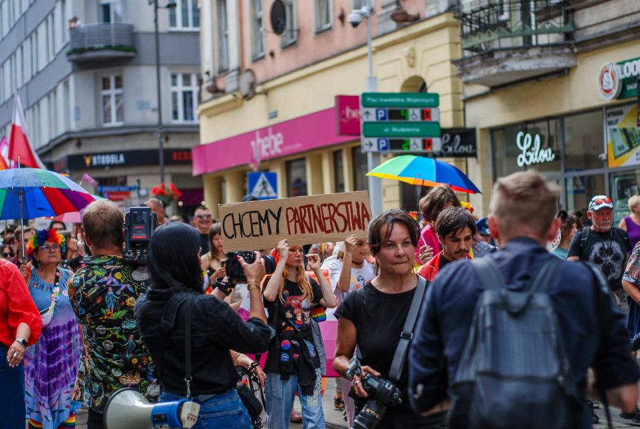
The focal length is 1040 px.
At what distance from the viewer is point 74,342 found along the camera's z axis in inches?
343

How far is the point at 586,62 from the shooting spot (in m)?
16.5

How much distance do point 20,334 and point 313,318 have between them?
7.01ft

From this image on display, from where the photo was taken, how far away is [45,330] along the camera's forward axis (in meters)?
8.48

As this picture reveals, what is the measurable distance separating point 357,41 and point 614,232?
47.5 ft

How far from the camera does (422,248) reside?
323 inches

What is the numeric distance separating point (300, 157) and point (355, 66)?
404cm

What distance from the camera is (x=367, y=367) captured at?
15.1 feet

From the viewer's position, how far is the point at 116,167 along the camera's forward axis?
139 feet

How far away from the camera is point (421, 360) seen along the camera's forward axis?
355 centimetres

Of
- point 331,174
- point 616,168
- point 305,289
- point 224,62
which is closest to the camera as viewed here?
point 305,289

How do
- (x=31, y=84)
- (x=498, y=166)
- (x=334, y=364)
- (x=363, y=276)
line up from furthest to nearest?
(x=31, y=84) > (x=498, y=166) > (x=363, y=276) > (x=334, y=364)

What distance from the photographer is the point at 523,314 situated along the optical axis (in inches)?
126

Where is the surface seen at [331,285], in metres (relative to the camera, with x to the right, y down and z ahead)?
(0.09, 0.57, 8.34)

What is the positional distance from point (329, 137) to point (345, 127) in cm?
350

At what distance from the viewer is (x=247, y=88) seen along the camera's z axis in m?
29.3

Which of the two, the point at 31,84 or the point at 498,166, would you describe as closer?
the point at 498,166

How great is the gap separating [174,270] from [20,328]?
245cm

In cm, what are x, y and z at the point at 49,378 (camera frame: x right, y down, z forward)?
(-221, 133, 845)

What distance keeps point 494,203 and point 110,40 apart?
40433 mm

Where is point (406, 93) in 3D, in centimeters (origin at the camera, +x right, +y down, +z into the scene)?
(134, -188, 1616)

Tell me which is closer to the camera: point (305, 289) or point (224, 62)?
point (305, 289)

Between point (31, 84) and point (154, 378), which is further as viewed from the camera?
point (31, 84)
